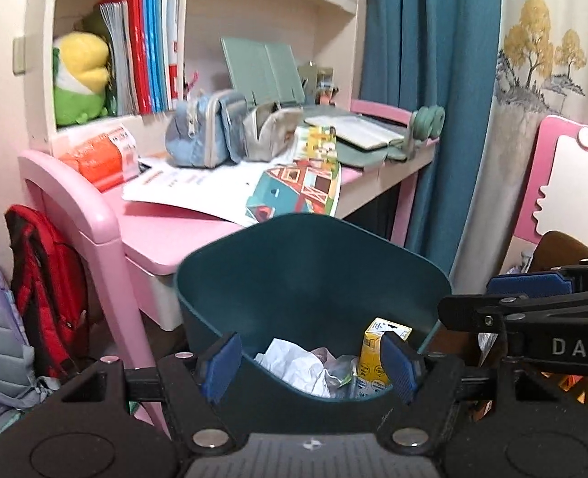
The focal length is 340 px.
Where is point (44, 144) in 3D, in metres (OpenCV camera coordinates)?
(-0.465, -0.181, 0.489)

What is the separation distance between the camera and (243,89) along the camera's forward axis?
0.85 m

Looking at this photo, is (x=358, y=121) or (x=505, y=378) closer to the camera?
(x=505, y=378)

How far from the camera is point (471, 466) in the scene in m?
0.04

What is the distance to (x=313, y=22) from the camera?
3.864ft

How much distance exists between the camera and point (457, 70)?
1.01 metres

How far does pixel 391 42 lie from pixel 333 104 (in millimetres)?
348

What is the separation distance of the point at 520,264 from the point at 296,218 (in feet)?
3.27

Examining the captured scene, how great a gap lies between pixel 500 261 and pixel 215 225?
1153 mm

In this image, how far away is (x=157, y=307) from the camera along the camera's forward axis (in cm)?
35.2

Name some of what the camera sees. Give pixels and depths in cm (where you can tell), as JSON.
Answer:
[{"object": "teal bin", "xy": [315, 263], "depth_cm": 43.9}, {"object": "yellow carton", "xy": [373, 358]}]

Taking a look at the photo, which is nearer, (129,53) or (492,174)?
(129,53)

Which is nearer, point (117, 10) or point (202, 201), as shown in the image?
point (202, 201)

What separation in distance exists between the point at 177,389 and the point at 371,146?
69.4cm

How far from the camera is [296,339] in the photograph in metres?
0.48

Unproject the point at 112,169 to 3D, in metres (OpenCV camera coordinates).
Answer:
(-0.291, -0.114, 0.484)

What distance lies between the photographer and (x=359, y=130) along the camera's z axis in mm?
789

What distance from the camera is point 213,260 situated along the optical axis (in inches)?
13.47
